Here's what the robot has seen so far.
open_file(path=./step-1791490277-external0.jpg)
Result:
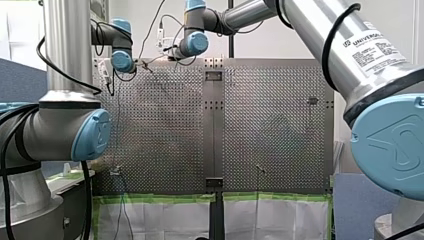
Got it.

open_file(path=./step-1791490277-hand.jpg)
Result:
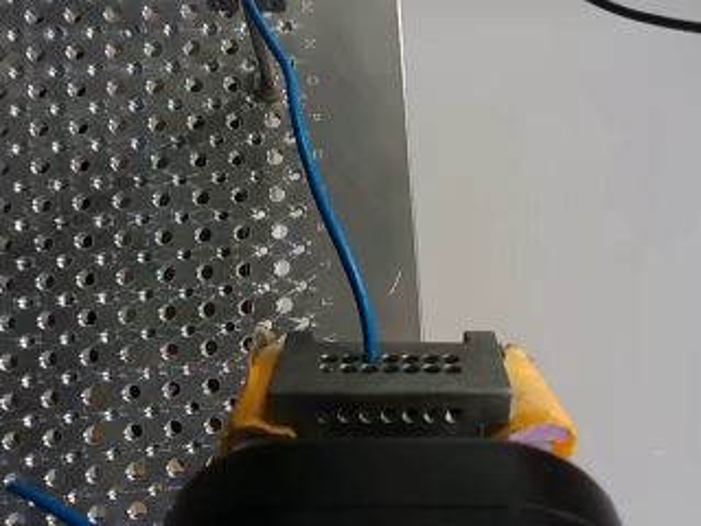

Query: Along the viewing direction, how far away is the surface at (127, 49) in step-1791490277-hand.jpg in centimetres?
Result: 36.0 cm
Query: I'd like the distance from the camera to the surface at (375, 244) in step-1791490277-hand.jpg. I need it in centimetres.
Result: 35.7 cm
